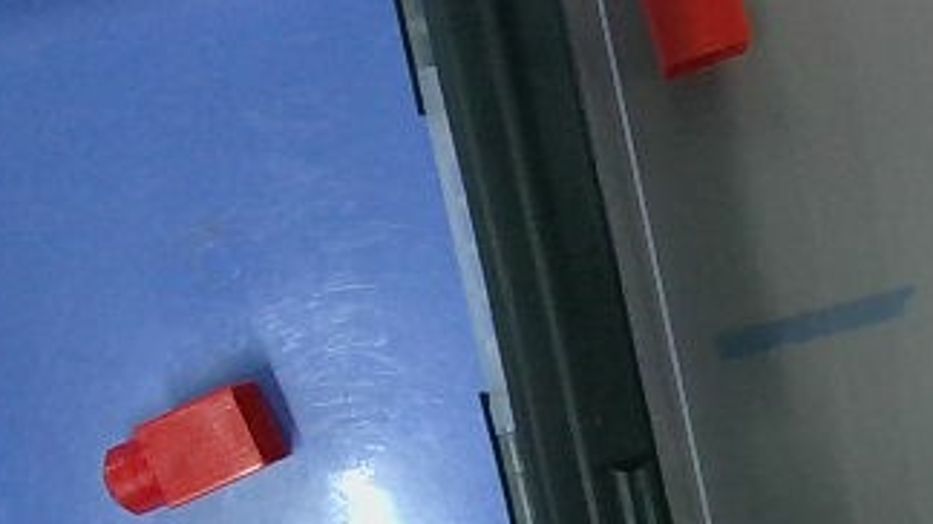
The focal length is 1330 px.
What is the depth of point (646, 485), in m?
0.33
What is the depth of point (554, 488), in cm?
31.9
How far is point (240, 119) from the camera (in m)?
0.48
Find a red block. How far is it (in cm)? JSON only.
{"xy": [223, 436], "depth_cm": 46.6}
